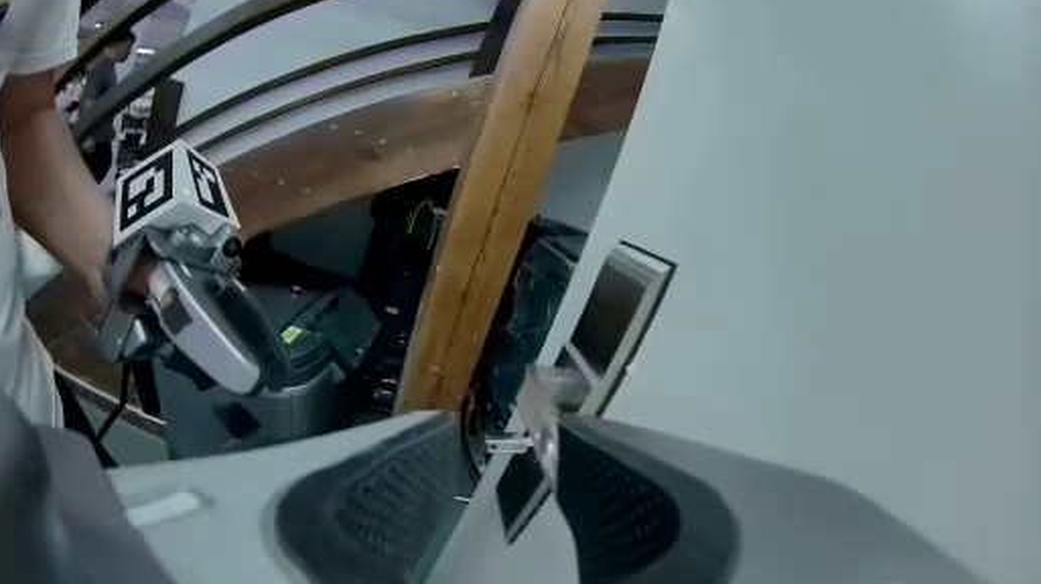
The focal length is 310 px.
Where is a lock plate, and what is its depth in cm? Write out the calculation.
Location: (615, 315)
Edges: (586, 377), (646, 252)
Apparent size = sqrt((646 - 586)^2 + (377 - 252)^2) = 139 px
True size: about 10.6 cm
Depth = focal length * true size / apparent size = 310 * 10.6 / 139 = 23.6 cm
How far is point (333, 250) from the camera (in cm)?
118.0
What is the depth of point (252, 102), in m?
1.333
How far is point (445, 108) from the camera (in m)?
0.616
